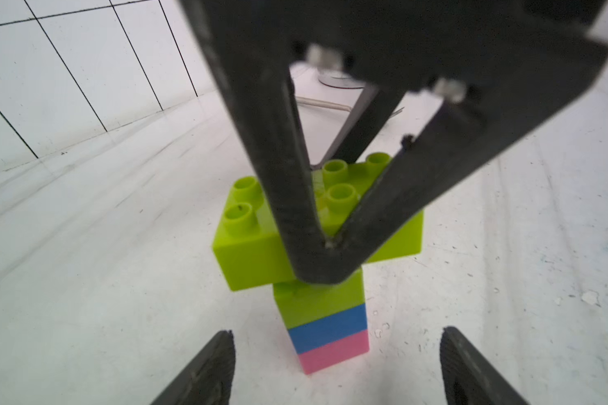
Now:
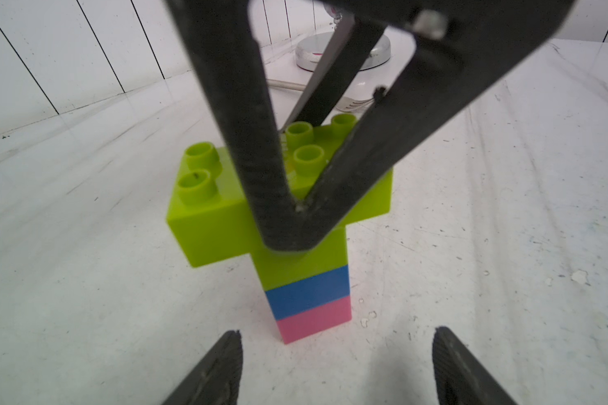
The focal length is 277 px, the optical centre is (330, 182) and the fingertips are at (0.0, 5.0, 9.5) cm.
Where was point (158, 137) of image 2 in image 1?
[193, 153]
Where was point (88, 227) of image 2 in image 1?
[136, 236]
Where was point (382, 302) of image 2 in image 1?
[395, 315]
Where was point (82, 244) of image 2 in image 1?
[131, 252]
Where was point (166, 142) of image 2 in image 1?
[200, 158]
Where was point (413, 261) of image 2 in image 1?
[425, 277]
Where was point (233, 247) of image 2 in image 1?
[268, 275]
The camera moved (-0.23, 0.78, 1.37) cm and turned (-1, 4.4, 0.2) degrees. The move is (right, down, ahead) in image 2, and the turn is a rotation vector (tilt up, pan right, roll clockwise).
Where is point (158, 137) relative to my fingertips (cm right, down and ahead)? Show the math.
In image 1: (193, 153)
Lens distortion: small
Without the rotation = (193, 153) rotated by (1, -4.4, -0.2) degrees = (165, 147)
Shift in y = 147 - 137 = 10 px
Pixels from centre = 147 - 182 = -35 px
Depth = (focal length * move down - pixels from centre * move ahead) / shift = (277 * 0.78 - (-35) * 1.37) / 10 = (216.06 - (-47.95)) / 10 = 264.01 / 10 = 26.4 cm
Right of the camera ≈ -16.5 cm
Down from the camera ≈ -4.0 cm
Offset = (right, down, depth) - fingertips = (-16.5, -4.0, 26.4) - (0.0, 5.0, 9.5) = (-16.5, -9.0, 16.9) cm
Would the fingertips close on that exact spot? no
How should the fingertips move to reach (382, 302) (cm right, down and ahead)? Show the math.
In image 1: (395, 315)
Lens distortion: small
Without the rotation = (395, 315) rotated by (1, -4.4, -0.2) degrees = (373, 307)
Shift in x = 373 - 382 = -9 px, too small to triangulate
Estimated depth ≈ 12.6 cm
Right of the camera ≈ 2.3 cm
Down from the camera ≈ 5.1 cm
Offset = (right, down, depth) - fingertips = (2.3, 5.1, 12.6) - (0.0, 5.0, 9.5) = (2.3, 0.1, 3.1) cm
Would the fingertips close on that exact spot? no
